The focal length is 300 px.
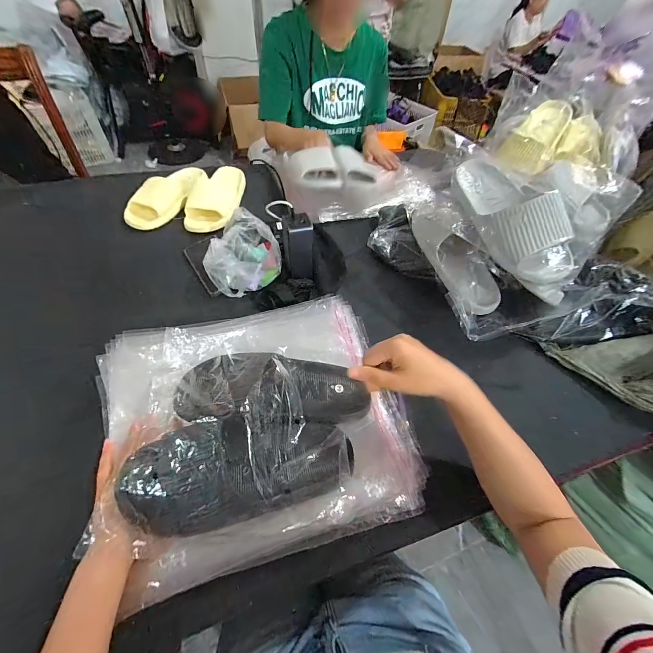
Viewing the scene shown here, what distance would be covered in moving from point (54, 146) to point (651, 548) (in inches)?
89.98

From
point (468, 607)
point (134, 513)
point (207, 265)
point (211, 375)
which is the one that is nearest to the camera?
point (134, 513)

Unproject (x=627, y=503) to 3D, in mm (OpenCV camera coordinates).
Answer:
(776, 457, 766)

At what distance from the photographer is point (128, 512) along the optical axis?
1.060 feet

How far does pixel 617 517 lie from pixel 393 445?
2.790ft

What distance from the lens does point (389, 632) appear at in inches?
16.33

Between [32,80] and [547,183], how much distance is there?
162.8 cm

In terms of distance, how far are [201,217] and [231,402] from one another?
53.3 centimetres

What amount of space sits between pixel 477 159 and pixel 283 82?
707 millimetres

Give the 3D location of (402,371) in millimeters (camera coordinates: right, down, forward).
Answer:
(88, 52, 343)

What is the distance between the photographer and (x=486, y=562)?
0.989 metres

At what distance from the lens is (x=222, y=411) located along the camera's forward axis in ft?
1.145

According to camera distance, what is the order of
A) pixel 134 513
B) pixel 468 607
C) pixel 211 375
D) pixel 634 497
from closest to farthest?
pixel 134 513 → pixel 211 375 → pixel 634 497 → pixel 468 607

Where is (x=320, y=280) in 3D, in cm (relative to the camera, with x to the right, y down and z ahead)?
(-1.2, -9.7, 62.9)

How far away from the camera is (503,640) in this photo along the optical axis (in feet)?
2.910

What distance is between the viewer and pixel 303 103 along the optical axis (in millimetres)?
946

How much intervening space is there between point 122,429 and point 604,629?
0.550m

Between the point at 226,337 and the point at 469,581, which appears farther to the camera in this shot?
the point at 469,581

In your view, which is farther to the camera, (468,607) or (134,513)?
(468,607)

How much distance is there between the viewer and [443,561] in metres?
1.019

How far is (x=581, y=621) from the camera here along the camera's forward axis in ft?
0.829

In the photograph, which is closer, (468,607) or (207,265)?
(207,265)

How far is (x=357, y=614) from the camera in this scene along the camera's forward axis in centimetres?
43.3
